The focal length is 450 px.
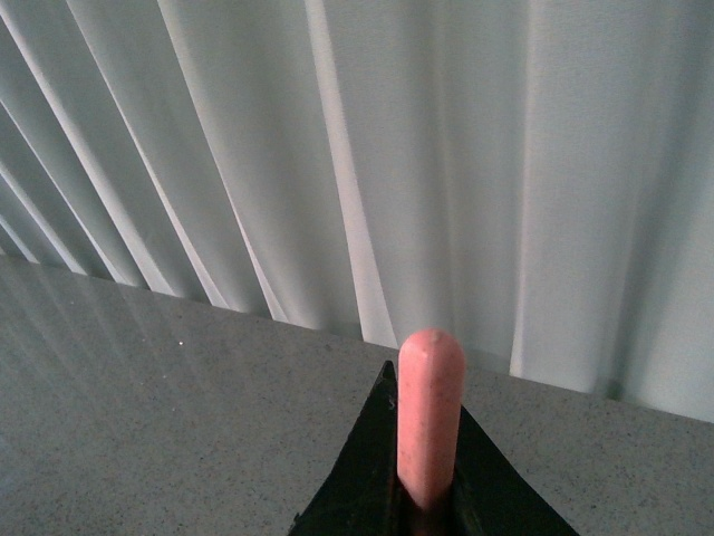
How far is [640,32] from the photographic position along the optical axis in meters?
0.282

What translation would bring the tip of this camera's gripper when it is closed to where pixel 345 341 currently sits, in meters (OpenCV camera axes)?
(-0.025, 0.067, 0.496)

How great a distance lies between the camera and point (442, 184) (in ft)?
1.489

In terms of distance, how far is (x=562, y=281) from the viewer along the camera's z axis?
397 millimetres

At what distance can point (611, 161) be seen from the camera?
32.8 centimetres

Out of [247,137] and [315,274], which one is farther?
[315,274]

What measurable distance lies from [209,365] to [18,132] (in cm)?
51.0

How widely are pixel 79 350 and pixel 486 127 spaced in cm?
68.1

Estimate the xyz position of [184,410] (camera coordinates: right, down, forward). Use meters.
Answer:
(-0.214, 0.168, 0.546)

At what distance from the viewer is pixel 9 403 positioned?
2.038 ft

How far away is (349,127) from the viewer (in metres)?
0.384

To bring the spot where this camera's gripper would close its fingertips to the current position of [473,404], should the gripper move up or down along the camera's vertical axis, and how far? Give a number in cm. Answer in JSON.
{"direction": "down", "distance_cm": 11.7}

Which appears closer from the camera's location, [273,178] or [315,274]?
[273,178]

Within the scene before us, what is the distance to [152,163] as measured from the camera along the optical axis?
565 millimetres

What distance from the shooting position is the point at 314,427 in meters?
0.487

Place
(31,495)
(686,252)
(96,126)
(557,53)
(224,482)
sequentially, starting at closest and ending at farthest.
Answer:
(557,53) < (686,252) < (224,482) < (31,495) < (96,126)

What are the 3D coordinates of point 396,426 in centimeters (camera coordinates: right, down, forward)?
(0.7, 2.6, 7.5)

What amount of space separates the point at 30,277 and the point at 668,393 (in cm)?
115.6

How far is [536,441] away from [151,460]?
40.9cm

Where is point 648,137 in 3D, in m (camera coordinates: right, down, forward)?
(0.223, -0.104, 0.337)

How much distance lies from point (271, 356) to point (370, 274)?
19.7 cm

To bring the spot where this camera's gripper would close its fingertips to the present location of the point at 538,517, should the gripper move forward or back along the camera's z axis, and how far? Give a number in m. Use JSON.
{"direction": "back", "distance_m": 0.042}

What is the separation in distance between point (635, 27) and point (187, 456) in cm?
54.9

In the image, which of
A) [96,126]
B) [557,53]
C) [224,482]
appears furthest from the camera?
[96,126]

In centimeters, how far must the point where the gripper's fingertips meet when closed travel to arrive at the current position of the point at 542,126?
28.1

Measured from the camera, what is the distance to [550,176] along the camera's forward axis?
0.339 meters

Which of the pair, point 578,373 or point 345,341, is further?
point 345,341
